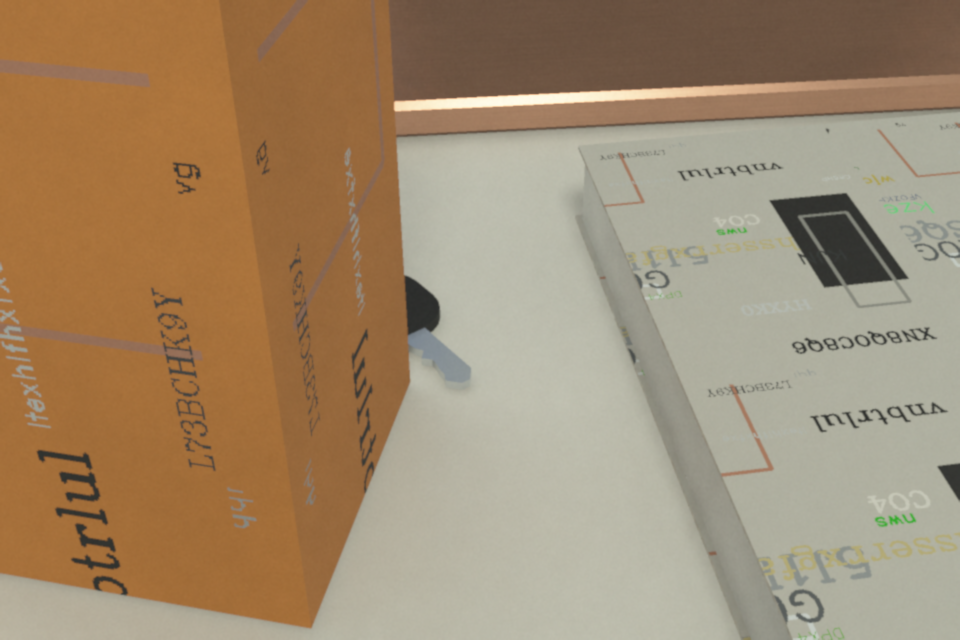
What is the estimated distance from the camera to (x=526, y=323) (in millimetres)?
301

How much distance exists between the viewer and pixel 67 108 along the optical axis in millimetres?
168

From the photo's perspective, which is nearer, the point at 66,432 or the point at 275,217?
the point at 275,217

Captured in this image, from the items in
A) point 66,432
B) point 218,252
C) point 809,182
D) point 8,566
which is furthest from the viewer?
point 809,182

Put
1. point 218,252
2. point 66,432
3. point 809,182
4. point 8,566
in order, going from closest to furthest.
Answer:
point 218,252, point 66,432, point 8,566, point 809,182

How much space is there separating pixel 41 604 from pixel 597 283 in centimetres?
15.2

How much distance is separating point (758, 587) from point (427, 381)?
0.315ft

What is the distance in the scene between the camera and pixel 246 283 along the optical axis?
0.180 metres

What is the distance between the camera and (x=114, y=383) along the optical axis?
0.654 ft

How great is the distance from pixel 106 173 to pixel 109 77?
0.016 meters

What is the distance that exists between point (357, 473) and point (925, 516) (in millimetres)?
108

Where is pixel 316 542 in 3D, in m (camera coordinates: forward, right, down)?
(0.225, -0.030, 0.041)

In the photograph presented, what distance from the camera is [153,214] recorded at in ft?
0.577

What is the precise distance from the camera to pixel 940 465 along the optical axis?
23.0 cm

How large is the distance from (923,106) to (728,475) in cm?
20.0

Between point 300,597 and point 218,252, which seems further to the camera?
point 300,597

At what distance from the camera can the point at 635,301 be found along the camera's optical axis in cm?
28.6

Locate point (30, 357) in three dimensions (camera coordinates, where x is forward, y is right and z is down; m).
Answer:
(0.200, -0.073, 0.006)

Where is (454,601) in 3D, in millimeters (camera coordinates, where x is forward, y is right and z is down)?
(234, -5, 53)

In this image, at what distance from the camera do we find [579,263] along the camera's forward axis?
1.052 feet

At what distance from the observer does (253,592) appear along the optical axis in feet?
0.741
